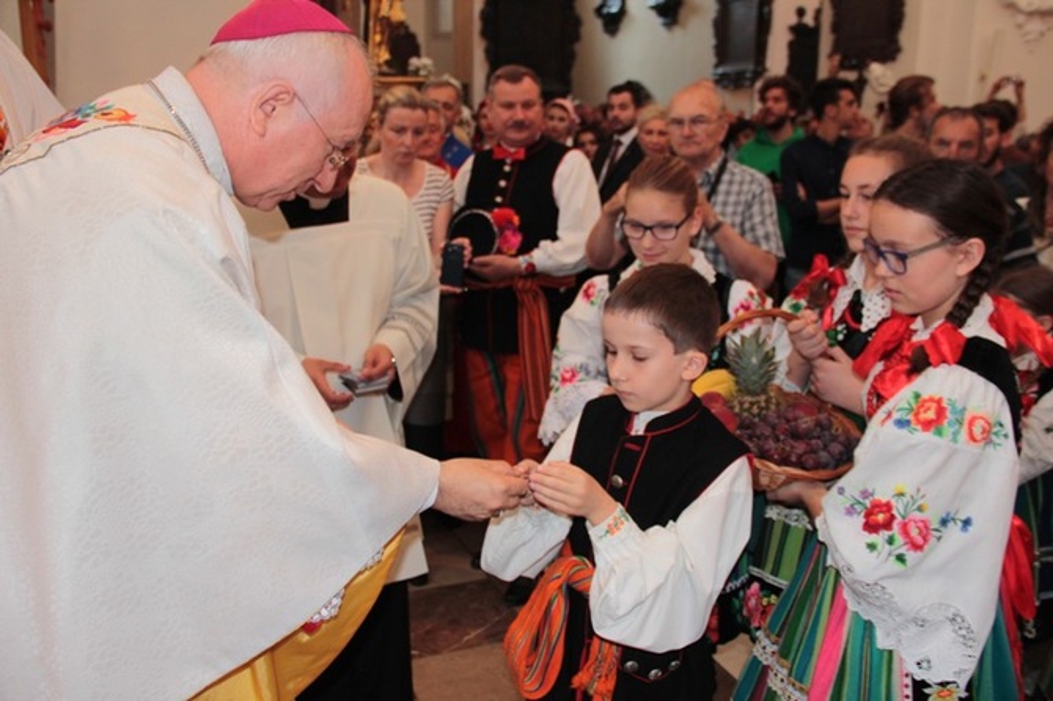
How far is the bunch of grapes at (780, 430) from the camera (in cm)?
217.2
